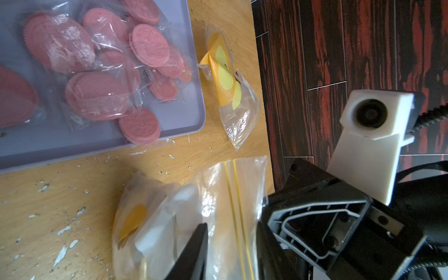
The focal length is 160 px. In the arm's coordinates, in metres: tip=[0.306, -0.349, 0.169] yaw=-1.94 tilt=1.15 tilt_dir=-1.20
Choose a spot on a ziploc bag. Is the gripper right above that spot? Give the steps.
Ziploc bag: pixel (240, 104)
Going straight down, the gripper lands at: (217, 228)
Gap right in the picture ≈ 0.179 m
Gap up in the picture ≈ 0.161 m
Picture right, in the arm's axes = (cos(yaw), sin(yaw)) = (cos(-1.94), sin(-1.94)) = (-0.361, -0.933)
Picture up, in the arm's axes = (-sin(yaw), cos(yaw)) = (0.933, -0.361)
Move = gap right × picture right + gap up × picture up = 0.179 × (-0.361, -0.933) + 0.161 × (0.933, -0.361) = (0.086, -0.225) m
Goal = tip + move = (0.306, -0.349) + (0.086, -0.225) = (0.392, -0.574) m
Distance to move = √(0.086² + (-0.225)²) = 0.241 m
Lined up (within 0.02 m)? 0.241 ≥ 0.02, so no
